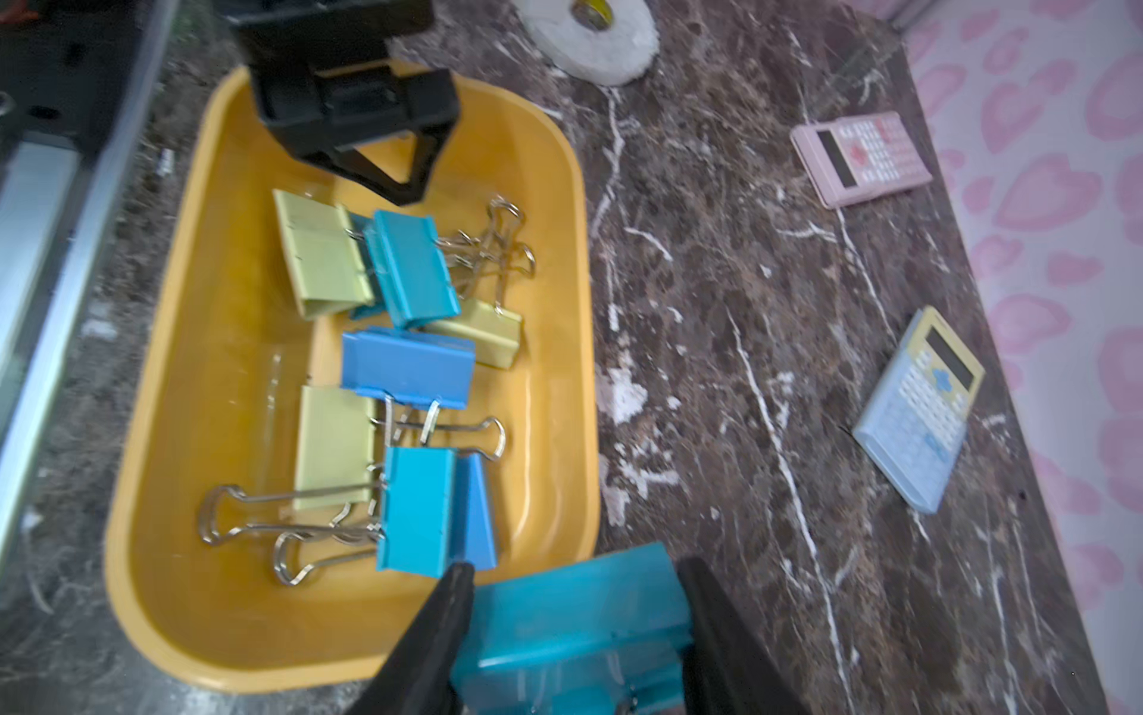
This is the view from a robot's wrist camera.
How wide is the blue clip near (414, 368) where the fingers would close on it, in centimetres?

approximately 3.3 centimetres

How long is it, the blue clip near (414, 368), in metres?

approximately 0.058 metres

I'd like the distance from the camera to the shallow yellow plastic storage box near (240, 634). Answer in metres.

approximately 0.144 metres

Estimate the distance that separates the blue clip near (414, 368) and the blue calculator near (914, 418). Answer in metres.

approximately 0.376 metres

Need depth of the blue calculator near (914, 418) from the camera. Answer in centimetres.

approximately 32.0 centimetres

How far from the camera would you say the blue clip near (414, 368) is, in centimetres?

approximately 18.6 centimetres

